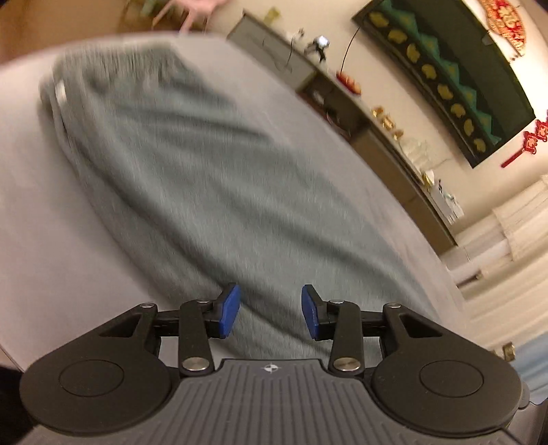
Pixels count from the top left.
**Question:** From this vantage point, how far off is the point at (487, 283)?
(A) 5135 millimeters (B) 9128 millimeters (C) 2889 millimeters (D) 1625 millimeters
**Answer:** D

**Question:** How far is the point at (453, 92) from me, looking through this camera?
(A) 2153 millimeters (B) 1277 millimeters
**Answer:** B

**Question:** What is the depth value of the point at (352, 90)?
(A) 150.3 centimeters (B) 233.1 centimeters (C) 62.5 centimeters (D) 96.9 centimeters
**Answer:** A

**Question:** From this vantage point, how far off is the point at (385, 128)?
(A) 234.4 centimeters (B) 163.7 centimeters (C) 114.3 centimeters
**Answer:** B

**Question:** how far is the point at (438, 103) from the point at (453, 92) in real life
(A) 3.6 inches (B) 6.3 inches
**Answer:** B

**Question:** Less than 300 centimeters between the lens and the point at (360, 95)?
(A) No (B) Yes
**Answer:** B

